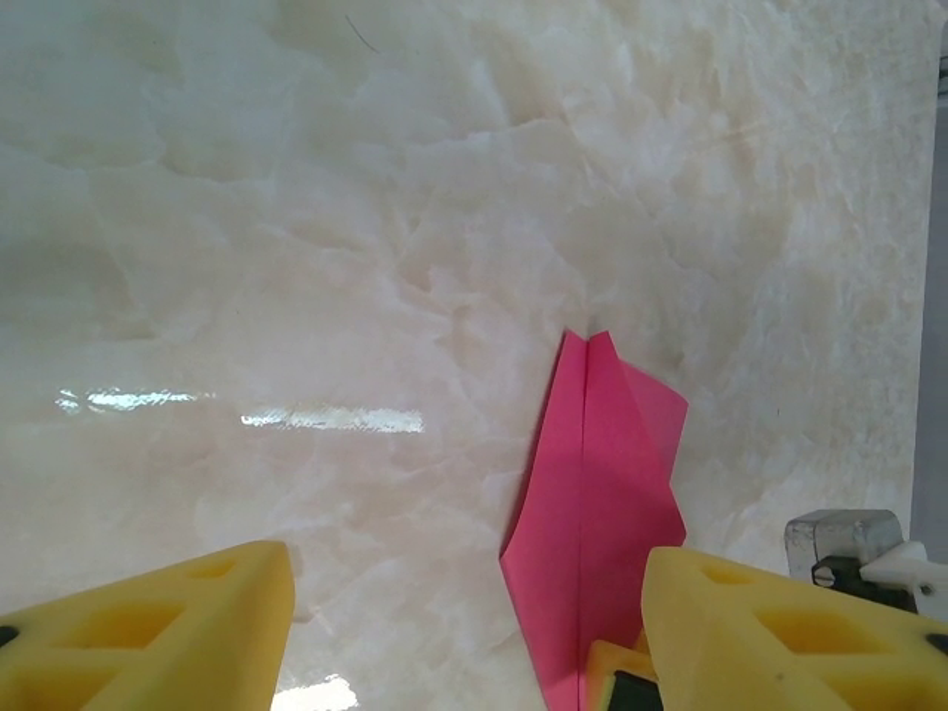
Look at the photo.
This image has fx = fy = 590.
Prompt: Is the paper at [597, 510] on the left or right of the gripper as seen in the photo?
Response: Right.

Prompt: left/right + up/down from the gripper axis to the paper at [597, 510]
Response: Right 56 mm, down 97 mm.

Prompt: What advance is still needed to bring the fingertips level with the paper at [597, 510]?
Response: 130 mm.

